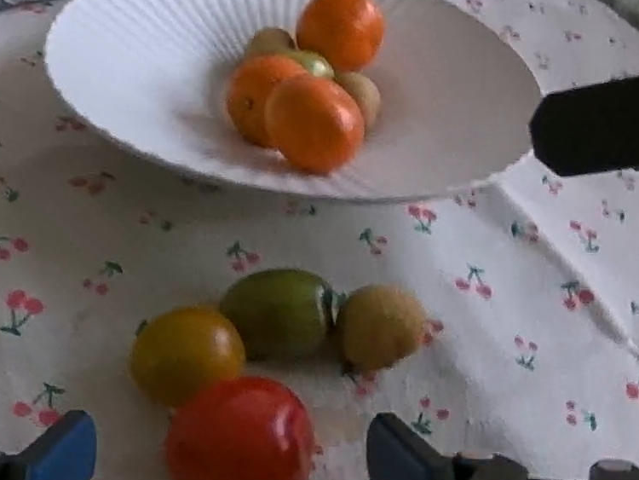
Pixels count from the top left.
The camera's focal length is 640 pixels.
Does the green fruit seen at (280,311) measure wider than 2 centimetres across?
yes

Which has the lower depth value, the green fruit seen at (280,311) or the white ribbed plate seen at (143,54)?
the green fruit

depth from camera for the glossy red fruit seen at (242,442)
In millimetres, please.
131 millimetres

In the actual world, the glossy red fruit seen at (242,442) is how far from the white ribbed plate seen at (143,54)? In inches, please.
7.8 inches

